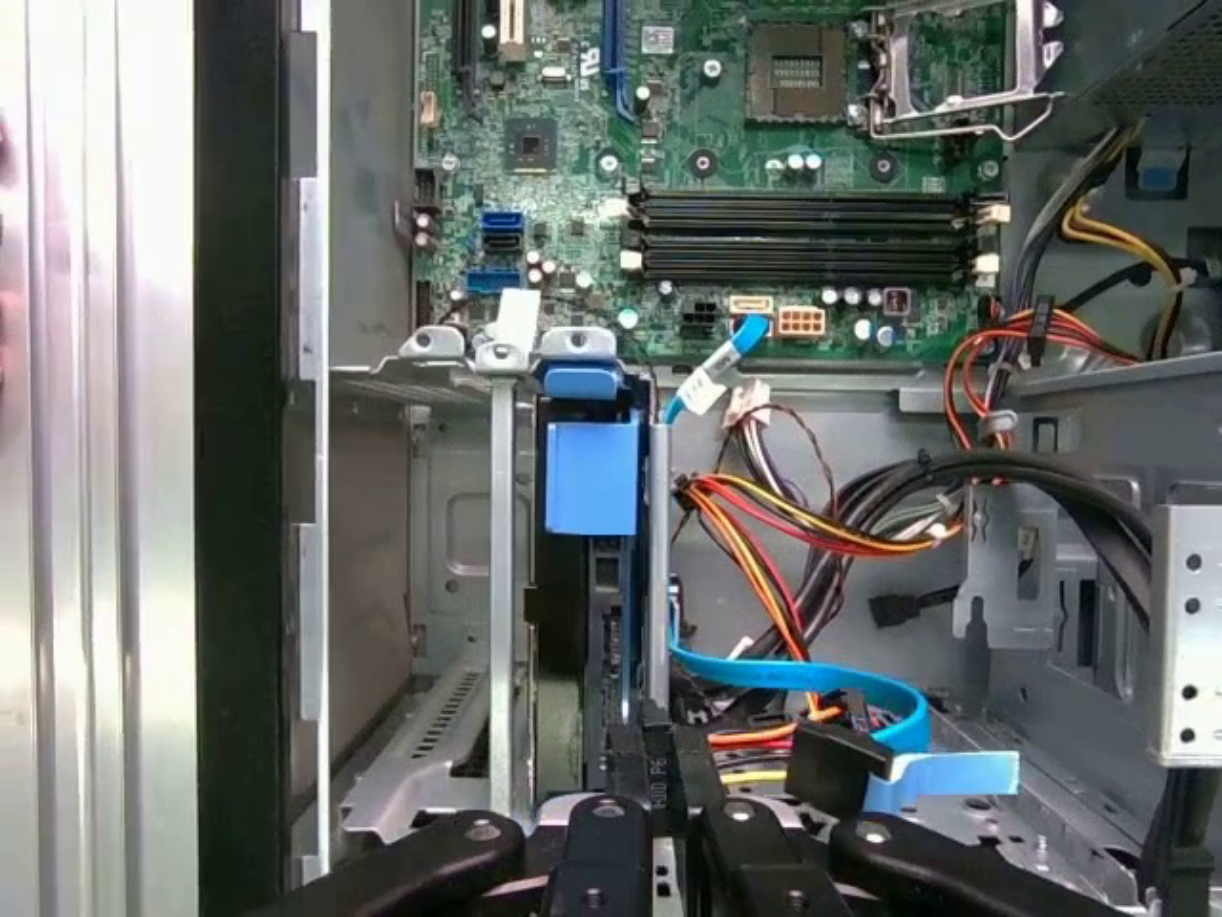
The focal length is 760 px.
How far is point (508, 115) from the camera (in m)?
0.312
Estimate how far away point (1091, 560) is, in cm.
32.0
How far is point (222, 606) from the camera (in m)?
0.162
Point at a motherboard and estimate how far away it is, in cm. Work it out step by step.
Pixel: (659, 163)
Edge pixels: (415, 181), (1001, 181)
Size in the image = 1001 − 415 = 586 px
Real size ≈ 24.2 cm
Distance = focal length × real size ÷ size in the image = 760 × 24.2 ÷ 586 = 31.4 cm
